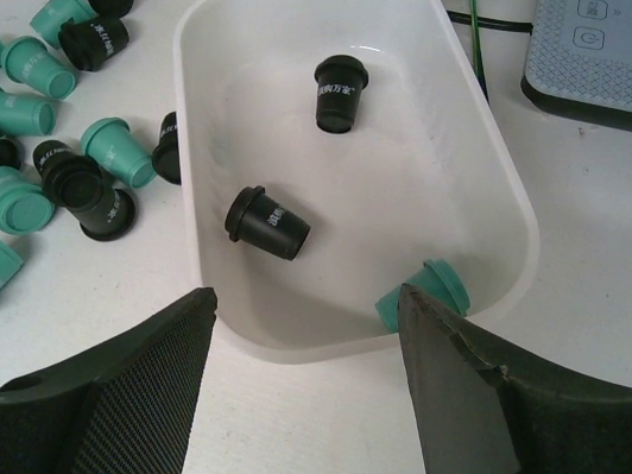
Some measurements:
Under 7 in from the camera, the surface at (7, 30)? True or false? False
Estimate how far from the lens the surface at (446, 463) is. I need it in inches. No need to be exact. ~4 in
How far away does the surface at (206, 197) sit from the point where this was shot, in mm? ~256 mm
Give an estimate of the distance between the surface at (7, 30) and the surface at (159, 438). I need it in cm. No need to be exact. ~42 cm
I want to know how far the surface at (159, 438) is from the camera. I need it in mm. ~96 mm
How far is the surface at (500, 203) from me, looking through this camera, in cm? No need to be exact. ~24 cm
